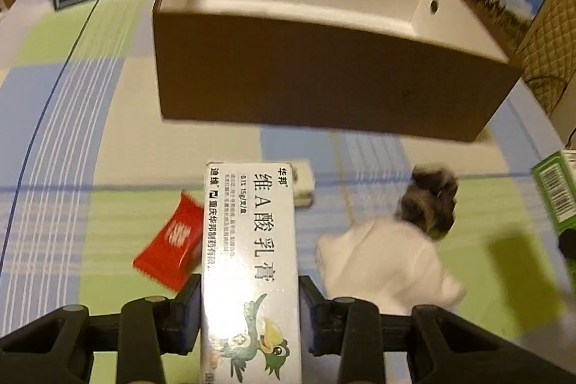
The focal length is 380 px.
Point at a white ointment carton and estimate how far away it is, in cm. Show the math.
Location: (249, 255)
Endpoints: (202, 274), (298, 274)
Size in the image = 298 − 202 = 96 px
Real size ≈ 3.6 cm
Depth = focal length × real size ÷ size in the image = 380 × 3.6 ÷ 96 = 14.2 cm
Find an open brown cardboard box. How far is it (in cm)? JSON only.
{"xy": [326, 83], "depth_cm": 30.6}
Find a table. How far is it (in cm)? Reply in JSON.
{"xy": [9, 226], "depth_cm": 26.4}
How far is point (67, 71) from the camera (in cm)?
36.5
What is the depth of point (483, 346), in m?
0.071
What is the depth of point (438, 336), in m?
0.077
